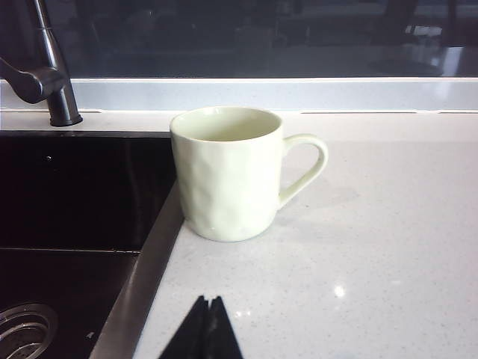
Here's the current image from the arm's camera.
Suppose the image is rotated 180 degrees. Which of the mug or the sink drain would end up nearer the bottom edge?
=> The mug
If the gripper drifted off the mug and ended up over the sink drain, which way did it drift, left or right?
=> Left
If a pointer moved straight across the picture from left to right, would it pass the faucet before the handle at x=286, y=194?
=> Yes
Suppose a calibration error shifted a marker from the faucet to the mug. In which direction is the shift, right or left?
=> Right
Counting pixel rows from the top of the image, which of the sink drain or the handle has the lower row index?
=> The handle
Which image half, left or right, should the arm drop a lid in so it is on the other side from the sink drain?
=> Right
